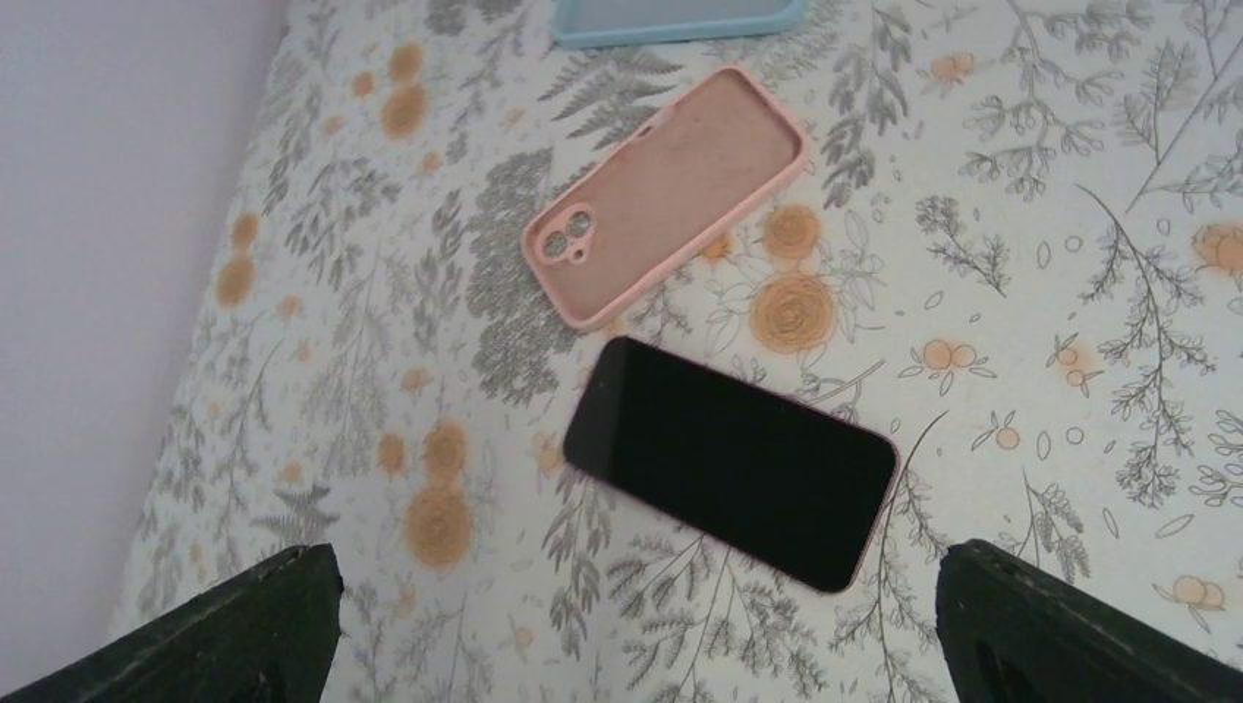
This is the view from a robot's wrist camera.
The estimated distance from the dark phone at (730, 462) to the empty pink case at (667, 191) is 14.6 centimetres.
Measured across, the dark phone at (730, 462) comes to 6.9 centimetres.
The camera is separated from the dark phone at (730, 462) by 28.6 centimetres.
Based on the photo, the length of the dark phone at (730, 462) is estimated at 14.4 centimetres.
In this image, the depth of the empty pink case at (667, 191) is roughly 33.6 centimetres.
